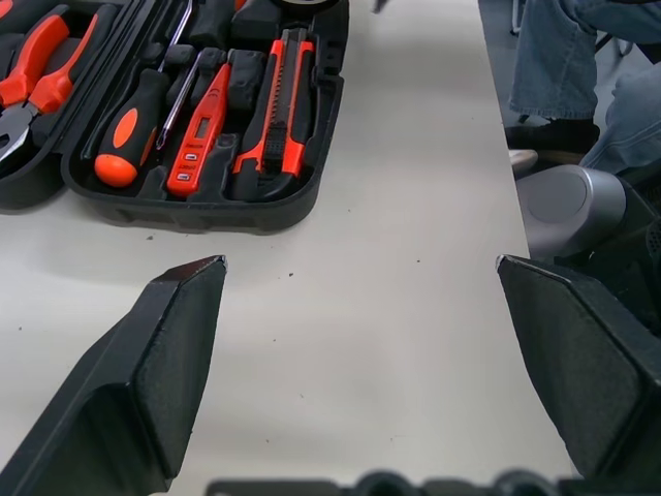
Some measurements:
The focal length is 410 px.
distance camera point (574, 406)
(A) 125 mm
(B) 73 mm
B
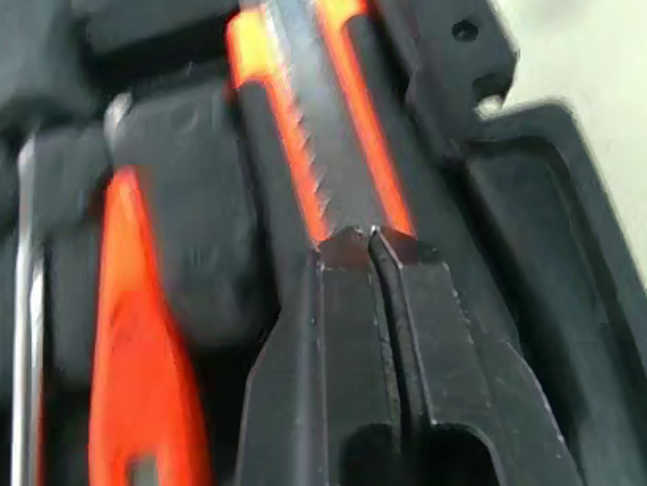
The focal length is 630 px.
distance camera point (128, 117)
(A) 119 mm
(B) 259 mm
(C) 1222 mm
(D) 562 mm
A
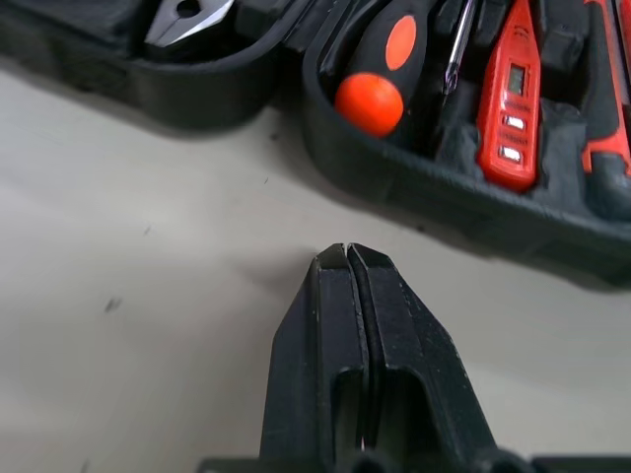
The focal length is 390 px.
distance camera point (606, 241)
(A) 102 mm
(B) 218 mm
A
